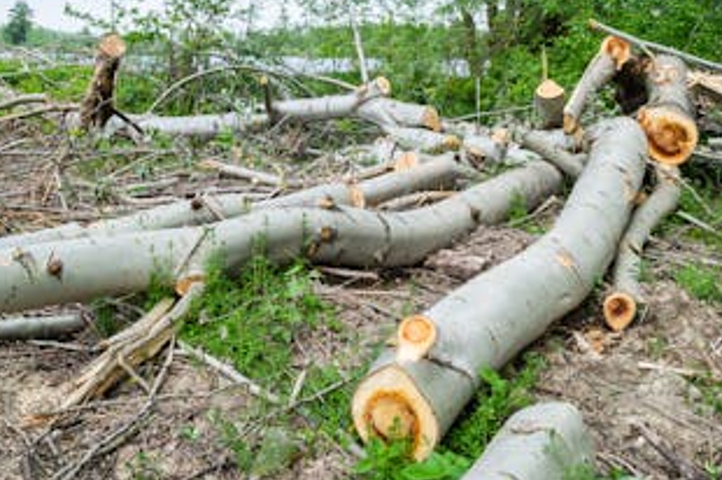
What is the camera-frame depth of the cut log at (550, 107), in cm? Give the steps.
Edge pixels: (552, 79), (544, 129)
True size across the view ≈ 35.0 cm
Size in the image = sqrt((552 - 544)^2 + (129 - 79)^2) = 51 px
Focal length ≈ 840 px
Distance from the camera = focal length * true size / size in the image = 840 * 35.0 / 51 = 576.5 cm
